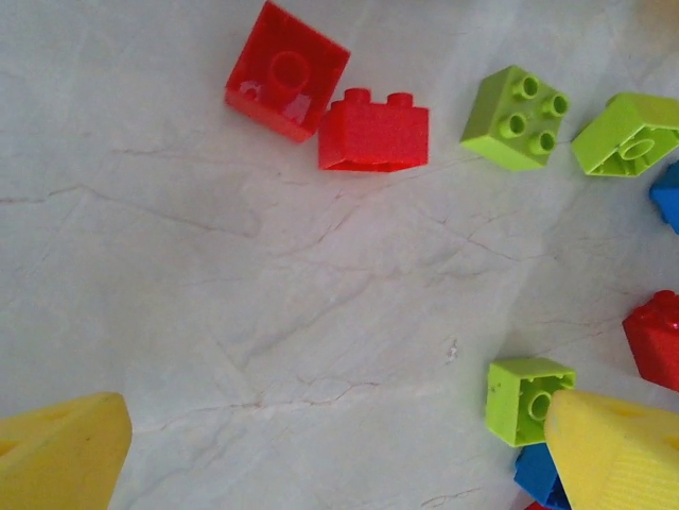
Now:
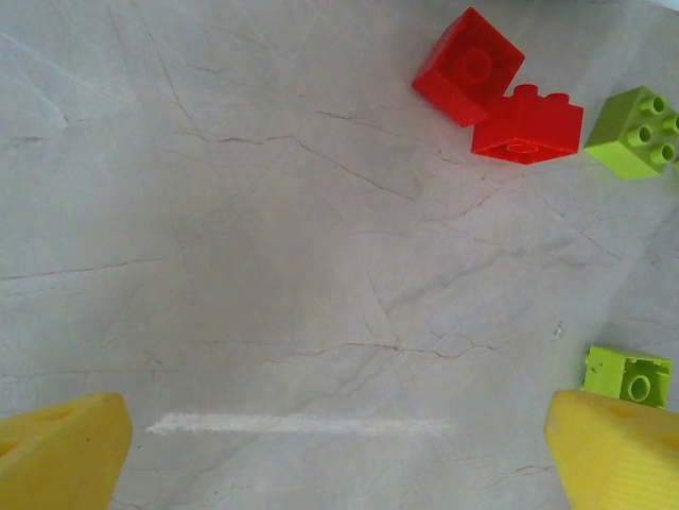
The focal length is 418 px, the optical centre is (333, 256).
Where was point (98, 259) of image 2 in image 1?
out of view
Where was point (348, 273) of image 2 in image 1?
[184, 333]
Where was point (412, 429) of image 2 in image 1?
[292, 487]
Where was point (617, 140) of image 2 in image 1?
[488, 134]
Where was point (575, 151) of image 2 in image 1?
[425, 161]
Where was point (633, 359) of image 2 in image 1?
[530, 378]
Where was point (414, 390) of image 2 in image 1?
[287, 445]
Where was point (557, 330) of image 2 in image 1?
[451, 351]
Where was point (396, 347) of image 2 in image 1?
[258, 404]
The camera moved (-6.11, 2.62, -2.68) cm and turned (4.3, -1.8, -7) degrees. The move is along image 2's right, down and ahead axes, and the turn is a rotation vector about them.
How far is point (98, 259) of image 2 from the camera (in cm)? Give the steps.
In image 1: out of view, so can't triangulate
Depth by eye ~ 15.5 cm
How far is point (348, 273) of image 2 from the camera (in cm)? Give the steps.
In image 1: (184, 333)
Lens distortion: small
With the camera's turn undone = (184, 333) rotated by (-4.3, 1.8, 7) degrees = (186, 347)
Shift in x = 186 - 348 = -162 px
Pixels from centre = 186 - 333 = -147 px
Depth = (focal length * move right - pixels from centre * move ahead) / shift = (418 * (-6.11) - (-147) * (-2.68)) / (-162) = (-2553.98 - 393.96) / (-162) = -2947.94 / (-162) = 18.2 cm
